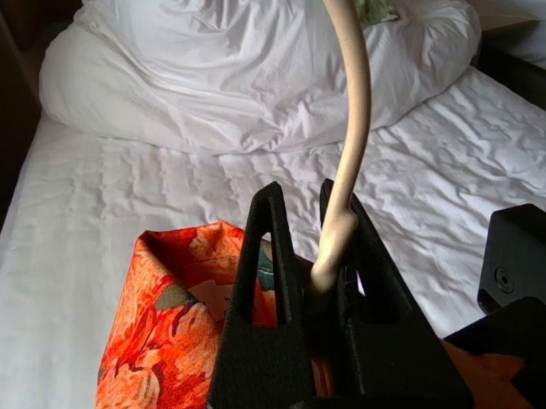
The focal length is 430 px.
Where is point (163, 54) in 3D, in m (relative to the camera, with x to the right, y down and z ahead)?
(-0.231, -0.316, 0.906)

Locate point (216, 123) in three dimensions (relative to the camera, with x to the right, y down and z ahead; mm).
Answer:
(-121, -171, 911)

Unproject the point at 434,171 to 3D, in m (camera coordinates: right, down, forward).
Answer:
(0.297, -0.061, 0.803)

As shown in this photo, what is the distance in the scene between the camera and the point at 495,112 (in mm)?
929

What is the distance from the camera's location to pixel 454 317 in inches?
22.45

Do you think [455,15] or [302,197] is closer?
[302,197]

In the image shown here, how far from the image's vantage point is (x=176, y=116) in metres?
0.937

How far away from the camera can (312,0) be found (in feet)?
2.754

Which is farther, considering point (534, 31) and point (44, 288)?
point (534, 31)

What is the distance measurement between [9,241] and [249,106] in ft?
1.747

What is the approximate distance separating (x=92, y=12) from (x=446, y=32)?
84.5 cm

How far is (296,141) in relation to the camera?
0.899 m

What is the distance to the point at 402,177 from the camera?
2.631 ft

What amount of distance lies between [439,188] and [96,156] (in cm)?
74.5

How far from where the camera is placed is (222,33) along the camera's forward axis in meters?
0.850

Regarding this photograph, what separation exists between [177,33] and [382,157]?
1.567 ft

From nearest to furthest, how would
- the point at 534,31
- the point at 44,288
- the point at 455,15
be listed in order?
the point at 44,288 → the point at 455,15 → the point at 534,31

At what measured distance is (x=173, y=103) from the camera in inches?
36.76

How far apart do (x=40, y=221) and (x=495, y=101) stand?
991 millimetres

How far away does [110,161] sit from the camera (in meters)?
0.970

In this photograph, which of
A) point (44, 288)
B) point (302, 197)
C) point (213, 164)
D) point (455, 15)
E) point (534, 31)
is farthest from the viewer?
point (534, 31)

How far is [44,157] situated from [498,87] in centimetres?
108.8

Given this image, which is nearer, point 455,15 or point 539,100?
point 455,15
